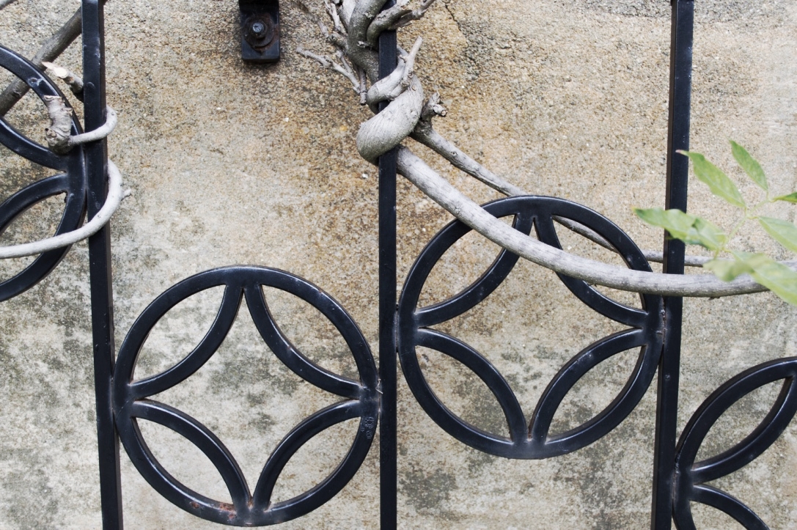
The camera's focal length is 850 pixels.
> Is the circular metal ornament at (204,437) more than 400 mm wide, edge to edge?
No.
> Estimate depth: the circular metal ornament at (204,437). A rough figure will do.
507 mm.
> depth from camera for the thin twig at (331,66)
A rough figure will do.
520 mm.
